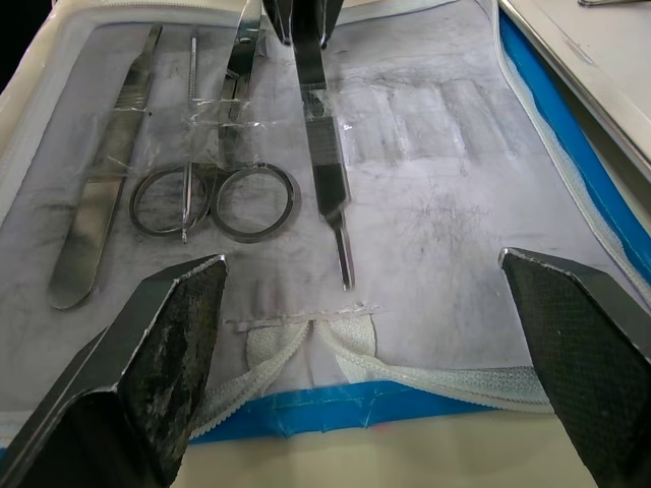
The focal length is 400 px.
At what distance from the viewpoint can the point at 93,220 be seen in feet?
0.366

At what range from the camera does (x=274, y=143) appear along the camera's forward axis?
12.8 centimetres

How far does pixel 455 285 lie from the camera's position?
0.335 feet

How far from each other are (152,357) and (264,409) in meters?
0.035

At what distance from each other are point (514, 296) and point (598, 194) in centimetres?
4.8

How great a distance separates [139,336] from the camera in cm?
6.2

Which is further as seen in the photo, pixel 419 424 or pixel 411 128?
pixel 411 128

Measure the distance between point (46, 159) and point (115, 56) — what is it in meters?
0.052

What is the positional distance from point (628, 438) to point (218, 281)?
0.263 feet

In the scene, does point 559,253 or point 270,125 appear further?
point 270,125

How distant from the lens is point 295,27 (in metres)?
0.141

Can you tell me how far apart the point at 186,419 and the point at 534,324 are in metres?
0.071

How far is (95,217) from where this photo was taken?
0.112m

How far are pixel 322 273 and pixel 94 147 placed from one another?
0.278 ft

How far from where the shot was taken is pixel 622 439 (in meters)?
0.061

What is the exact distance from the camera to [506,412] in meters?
0.089

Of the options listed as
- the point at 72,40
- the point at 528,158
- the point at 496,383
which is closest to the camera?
the point at 496,383

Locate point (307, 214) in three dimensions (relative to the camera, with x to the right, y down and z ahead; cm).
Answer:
(-0.5, -0.8, 11.5)

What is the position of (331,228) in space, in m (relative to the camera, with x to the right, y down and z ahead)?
(0.001, -0.004, 0.112)

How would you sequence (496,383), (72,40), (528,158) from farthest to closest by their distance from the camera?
(72,40), (528,158), (496,383)

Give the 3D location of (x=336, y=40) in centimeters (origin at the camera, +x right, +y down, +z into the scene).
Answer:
(0.4, -7.9, 15.7)

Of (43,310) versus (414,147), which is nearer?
(43,310)

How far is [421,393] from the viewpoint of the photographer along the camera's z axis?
90 mm
